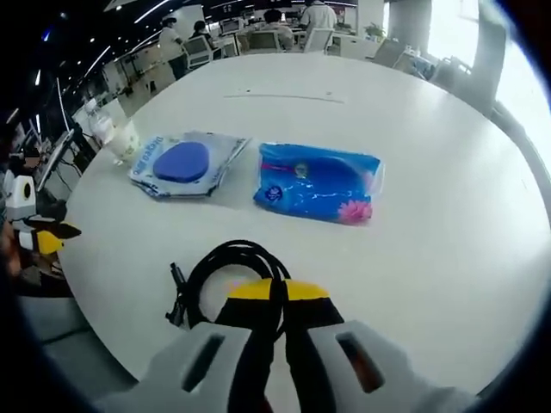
What's the end-to-end length of the blue tissue pack @ column 322, row 184?
=> Around 0.125 m
What's the depth of the blue tissue pack @ column 322, row 184 in this frame?
=> Around 0.193 m
How much jaw opening does the blue tissue pack @ column 322, row 184 require?
=> Around 0.076 m
